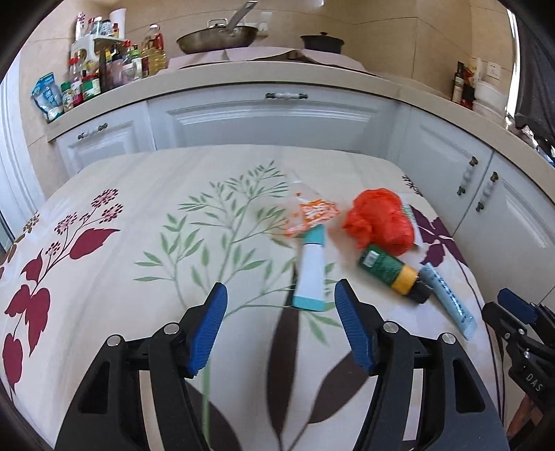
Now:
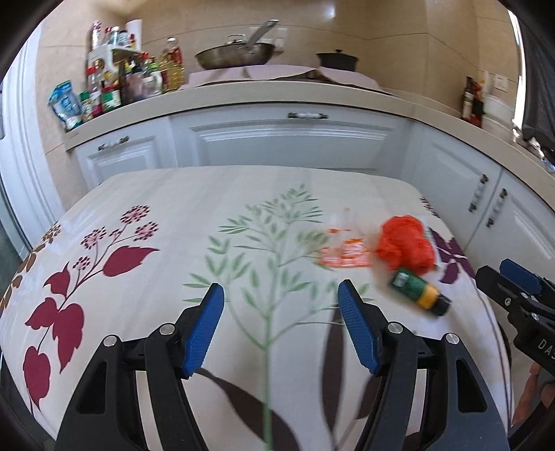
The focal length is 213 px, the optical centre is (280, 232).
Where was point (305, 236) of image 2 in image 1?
[266, 211]
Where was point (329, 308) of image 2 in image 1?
[284, 290]
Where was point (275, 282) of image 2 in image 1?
[226, 259]
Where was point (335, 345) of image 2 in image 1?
[288, 333]
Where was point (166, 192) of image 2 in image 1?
[136, 175]
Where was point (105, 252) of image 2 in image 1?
[74, 235]
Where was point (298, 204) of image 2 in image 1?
[264, 180]
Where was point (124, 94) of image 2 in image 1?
[103, 82]
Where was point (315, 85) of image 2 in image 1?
[295, 64]
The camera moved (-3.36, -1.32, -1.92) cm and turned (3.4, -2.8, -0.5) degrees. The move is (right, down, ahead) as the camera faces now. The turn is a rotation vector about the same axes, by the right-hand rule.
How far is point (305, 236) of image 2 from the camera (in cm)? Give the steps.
In image 1: (266, 211)
Lens distortion: small
With the camera's turn undone = (266, 211) rotated by (-3.4, 2.8, 0.5) degrees = (277, 224)
Parallax in x = 277 - 305 = -28 px
Pixels from centre = 277 - 280 = -3 px
Depth = (focal length · move right - pixels from centre · move ahead) / parallax = (213 · (-3.36) - (-3) · (-1.92)) / (-28) = (-715.68 - 5.76) / (-28) = -721.44 / (-28) = 25.8 cm
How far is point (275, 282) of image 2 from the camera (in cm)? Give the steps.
In image 1: (226, 259)
Lens distortion: small
With the camera's turn undone = (226, 259) rotated by (-3.4, 2.8, 0.5) degrees = (236, 271)
Parallax in x = 236 - 275 = -39 px
Pixels from centre = 236 - 280 = -44 px
Depth = (focal length · move right - pixels from centre · move ahead) / parallax = (213 · (-3.36) - (-44) · (-1.92)) / (-39) = (-715.68 - 84.48) / (-39) = -800.16 / (-39) = 20.5 cm
